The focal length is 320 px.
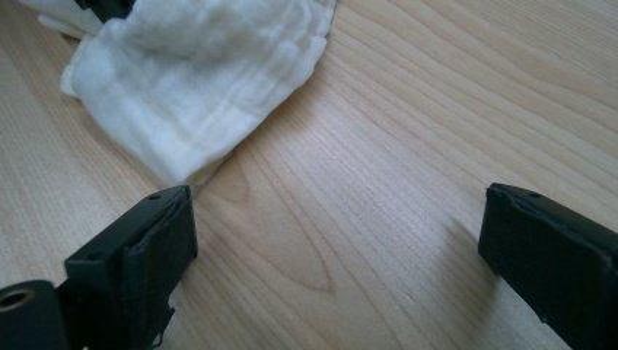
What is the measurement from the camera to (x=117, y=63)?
0.095m

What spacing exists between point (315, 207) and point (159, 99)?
5.8cm

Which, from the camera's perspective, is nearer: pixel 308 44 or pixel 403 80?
pixel 308 44

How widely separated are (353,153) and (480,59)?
0.076 meters

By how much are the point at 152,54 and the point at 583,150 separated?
0.151m

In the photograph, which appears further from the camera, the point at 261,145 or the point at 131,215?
the point at 261,145

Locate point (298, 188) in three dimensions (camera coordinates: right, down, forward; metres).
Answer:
(-0.004, 0.005, 0.108)

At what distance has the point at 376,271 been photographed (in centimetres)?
9.5

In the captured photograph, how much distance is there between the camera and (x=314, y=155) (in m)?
0.114

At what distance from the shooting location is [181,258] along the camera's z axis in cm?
7.6

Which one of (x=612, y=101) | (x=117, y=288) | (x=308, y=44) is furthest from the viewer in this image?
(x=612, y=101)

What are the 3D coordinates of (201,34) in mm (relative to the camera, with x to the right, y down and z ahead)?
(-30, -39, 88)

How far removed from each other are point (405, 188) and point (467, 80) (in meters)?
0.059

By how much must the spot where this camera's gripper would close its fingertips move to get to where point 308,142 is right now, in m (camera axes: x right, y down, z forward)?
(-0.009, -0.018, 0.004)

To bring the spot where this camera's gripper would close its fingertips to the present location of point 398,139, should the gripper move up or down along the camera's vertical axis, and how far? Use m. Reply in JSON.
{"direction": "up", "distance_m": 0.020}

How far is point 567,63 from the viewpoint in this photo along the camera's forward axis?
135mm

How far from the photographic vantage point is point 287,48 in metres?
0.096

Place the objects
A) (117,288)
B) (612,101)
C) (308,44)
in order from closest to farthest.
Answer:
(117,288) < (308,44) < (612,101)

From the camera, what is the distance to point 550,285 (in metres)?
0.063

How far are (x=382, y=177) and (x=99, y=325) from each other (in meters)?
0.087

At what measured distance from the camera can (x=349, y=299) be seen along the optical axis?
0.091 metres

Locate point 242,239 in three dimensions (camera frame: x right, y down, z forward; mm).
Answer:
(-21, 20, 99)

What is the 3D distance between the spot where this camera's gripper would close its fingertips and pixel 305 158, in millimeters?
16

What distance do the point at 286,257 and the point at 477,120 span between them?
0.291 feet

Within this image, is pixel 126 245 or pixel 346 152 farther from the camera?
pixel 346 152

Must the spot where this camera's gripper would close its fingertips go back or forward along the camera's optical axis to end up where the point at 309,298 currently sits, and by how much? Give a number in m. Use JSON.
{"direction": "back", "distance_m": 0.021}

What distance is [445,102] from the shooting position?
125 mm
